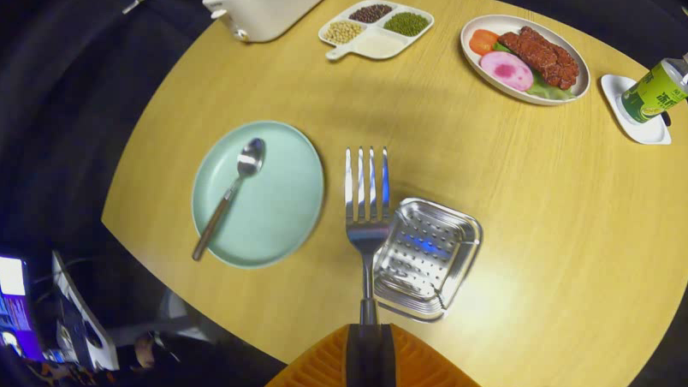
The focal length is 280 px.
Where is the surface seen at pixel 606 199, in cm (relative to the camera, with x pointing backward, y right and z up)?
(-23.9, 32.9, 0.2)

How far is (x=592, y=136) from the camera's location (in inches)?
10.33

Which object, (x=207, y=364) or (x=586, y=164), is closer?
(x=586, y=164)

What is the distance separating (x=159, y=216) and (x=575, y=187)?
642 mm

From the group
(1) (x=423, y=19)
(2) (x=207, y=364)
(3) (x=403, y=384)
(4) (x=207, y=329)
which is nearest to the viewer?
(3) (x=403, y=384)

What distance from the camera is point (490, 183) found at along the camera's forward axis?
29.5 centimetres

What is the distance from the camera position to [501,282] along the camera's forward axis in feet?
0.857

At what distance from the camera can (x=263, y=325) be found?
1.079 ft

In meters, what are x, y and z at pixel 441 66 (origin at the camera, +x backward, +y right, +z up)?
(-0.351, 0.133, 0.215)

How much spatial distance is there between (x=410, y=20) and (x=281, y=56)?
23.1 centimetres

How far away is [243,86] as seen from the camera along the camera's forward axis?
1.444 ft

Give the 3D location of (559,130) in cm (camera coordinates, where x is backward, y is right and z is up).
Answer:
(-28.1, 27.7, 10.4)

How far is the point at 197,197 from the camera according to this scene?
0.377m

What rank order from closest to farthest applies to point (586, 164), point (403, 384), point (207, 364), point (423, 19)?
point (403, 384) < point (586, 164) < point (423, 19) < point (207, 364)

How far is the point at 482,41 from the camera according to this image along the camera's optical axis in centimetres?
33.0

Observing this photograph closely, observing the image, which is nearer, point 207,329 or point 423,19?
point 423,19

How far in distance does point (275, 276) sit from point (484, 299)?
25.8 cm

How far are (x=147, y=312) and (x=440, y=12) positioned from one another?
1.460 m

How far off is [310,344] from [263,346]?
0.074m

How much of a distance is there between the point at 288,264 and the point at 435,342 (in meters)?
0.210

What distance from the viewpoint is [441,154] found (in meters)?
0.321

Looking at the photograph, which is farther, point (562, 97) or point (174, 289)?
point (174, 289)

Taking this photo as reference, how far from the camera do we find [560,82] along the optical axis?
26.4cm
